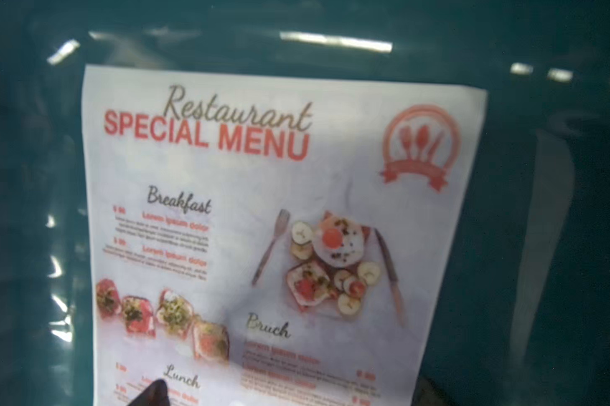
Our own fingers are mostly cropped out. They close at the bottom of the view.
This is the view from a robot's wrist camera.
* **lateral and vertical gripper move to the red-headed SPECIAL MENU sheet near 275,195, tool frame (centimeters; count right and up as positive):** (-0.6, 5.7)
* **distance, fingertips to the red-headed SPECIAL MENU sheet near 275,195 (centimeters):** 6.4
